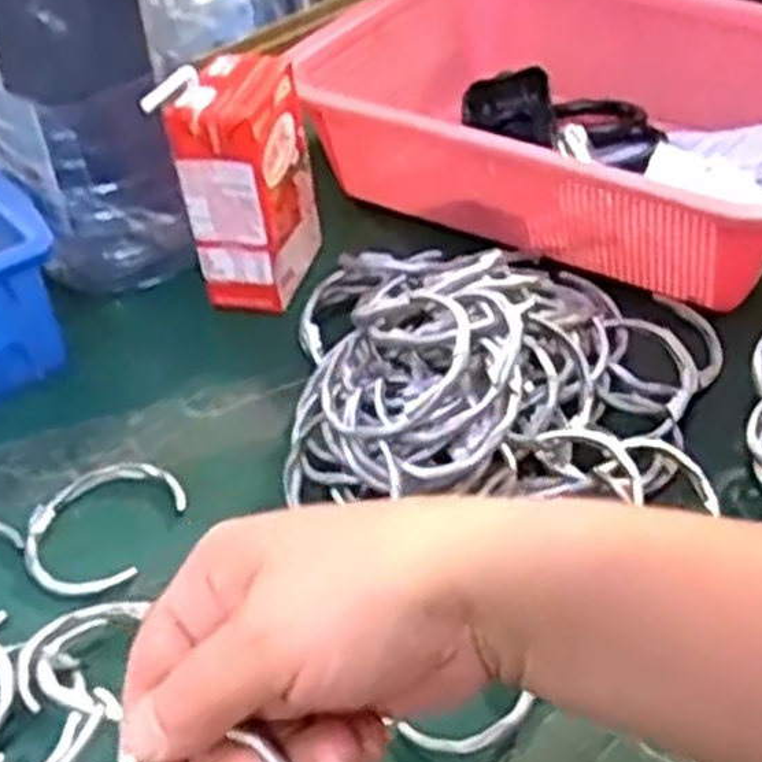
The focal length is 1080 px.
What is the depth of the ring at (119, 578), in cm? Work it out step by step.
Edges: (32, 579), (174, 476)
Actual size ≈ 7.1 cm
Size in the image = √((174 - 32)² + (579 - 476)²) = 175 px
Distance from the camera = focal length · actual size / size in the image = 1080 · 7.1 / 175 = 43.8 cm
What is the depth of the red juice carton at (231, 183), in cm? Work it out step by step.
Edges: (190, 66), (278, 313)
Actual size ≈ 12.8 cm
Size in the image = √((278 - 190)² + (313 - 66)²) = 262 px
Distance from the camera = focal length · actual size / size in the image = 1080 · 12.8 / 262 = 52.8 cm
